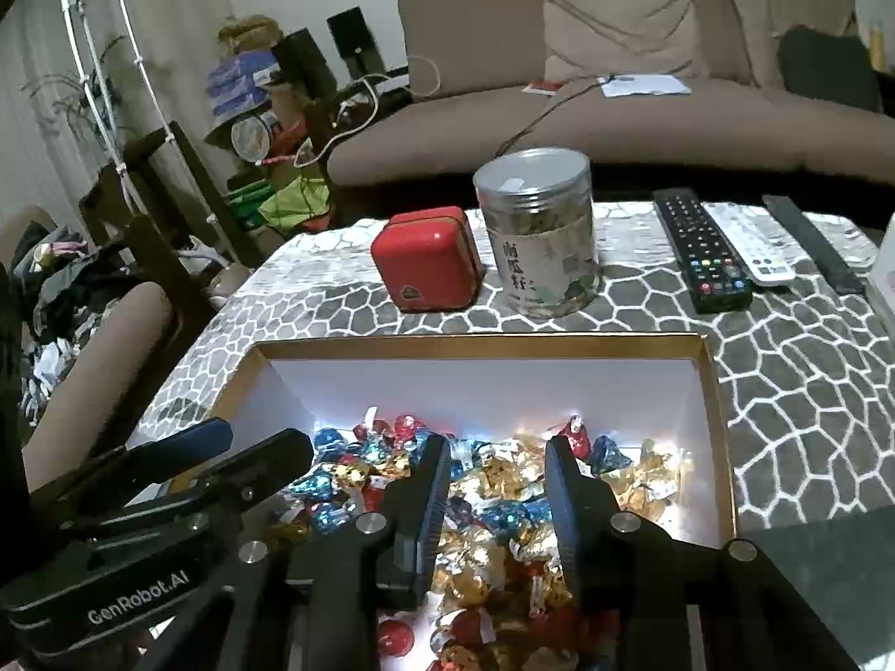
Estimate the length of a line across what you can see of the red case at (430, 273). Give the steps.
Physical span: about 9.0 cm
Edges: (412, 212), (442, 310)
Apparent span = sqrt((442 - 412)^2 + (310 - 212)^2) = 102 px
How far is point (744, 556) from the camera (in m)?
0.061
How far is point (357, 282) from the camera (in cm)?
41.7
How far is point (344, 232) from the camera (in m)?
0.521
